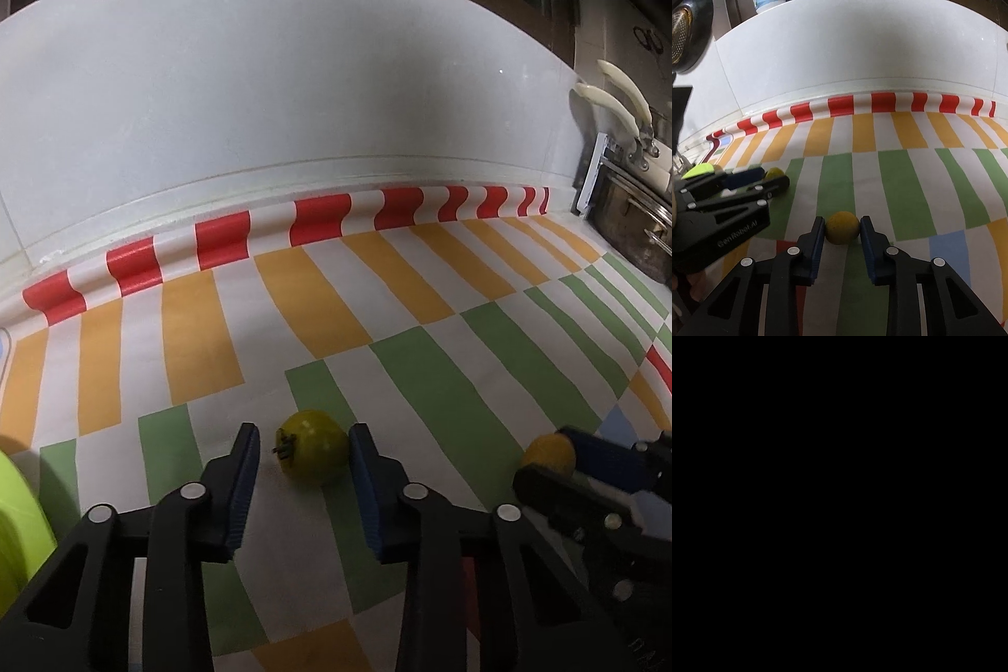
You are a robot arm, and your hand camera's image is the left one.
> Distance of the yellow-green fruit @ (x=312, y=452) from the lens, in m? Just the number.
0.108
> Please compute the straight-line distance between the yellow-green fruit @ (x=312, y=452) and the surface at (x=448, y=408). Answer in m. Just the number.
0.075
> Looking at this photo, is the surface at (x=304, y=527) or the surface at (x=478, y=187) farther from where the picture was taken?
surface at (x=478, y=187)
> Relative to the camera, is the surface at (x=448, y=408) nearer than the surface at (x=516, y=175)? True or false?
True.
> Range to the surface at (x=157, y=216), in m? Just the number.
0.188
